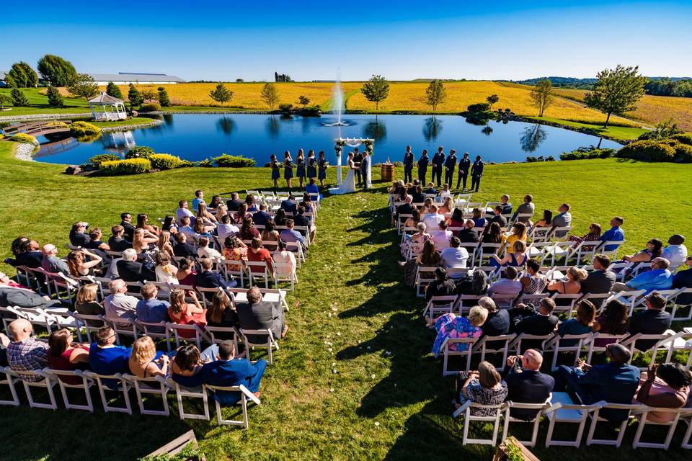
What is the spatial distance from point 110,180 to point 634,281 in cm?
2191

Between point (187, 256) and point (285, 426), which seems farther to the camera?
point (187, 256)

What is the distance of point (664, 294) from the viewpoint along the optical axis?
242 inches

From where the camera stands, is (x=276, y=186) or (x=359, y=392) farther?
(x=276, y=186)

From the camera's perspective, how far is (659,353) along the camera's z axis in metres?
5.87

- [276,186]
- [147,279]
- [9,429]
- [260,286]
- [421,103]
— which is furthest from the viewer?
[421,103]

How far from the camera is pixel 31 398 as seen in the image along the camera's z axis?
16.1 ft

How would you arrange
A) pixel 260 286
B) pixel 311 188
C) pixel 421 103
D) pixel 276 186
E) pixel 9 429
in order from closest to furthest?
pixel 9 429 < pixel 260 286 < pixel 311 188 < pixel 276 186 < pixel 421 103

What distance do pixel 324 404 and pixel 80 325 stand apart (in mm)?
4675

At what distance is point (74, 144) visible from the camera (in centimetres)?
3491

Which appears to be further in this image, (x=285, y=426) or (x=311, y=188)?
(x=311, y=188)

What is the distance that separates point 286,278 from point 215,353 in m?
2.95

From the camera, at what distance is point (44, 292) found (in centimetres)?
797

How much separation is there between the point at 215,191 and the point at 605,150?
2684 cm

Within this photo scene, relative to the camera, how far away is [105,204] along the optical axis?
46.4 ft

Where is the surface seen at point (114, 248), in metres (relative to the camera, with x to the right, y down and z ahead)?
(-5.46, 0.42, 8.09)

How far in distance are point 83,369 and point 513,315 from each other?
262 inches

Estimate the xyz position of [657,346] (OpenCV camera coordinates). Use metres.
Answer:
(4.74, 1.77, 5.21)

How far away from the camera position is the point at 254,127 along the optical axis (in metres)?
50.7

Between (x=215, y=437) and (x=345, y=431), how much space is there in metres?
1.75

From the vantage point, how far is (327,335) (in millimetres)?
6531

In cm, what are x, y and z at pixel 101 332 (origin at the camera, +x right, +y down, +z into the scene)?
(-335, 139, 468)

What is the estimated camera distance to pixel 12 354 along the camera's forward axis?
476 cm
